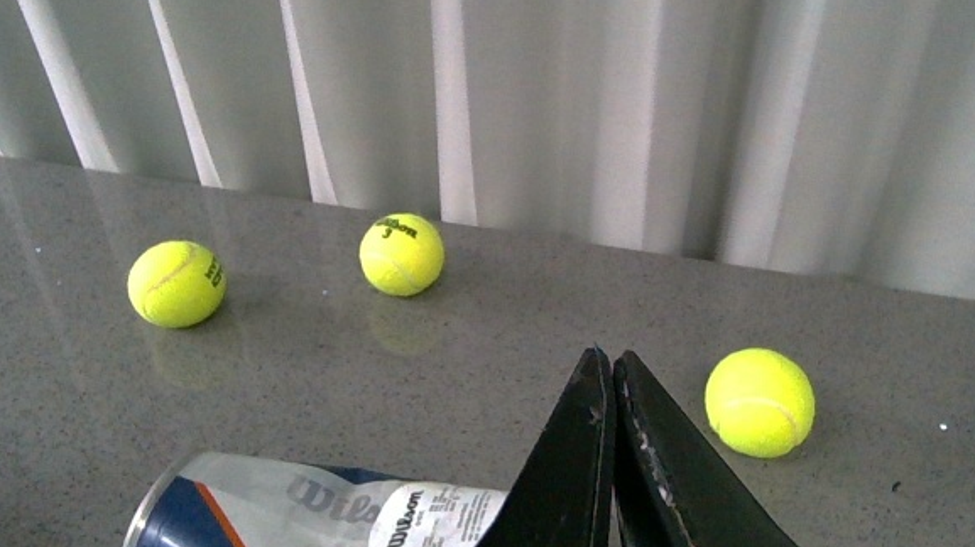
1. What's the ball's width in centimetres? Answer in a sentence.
The width of the ball is 6.8 centimeters.
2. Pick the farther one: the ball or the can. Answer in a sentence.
Comparing the ball with the can, the object at greater depth is the ball.
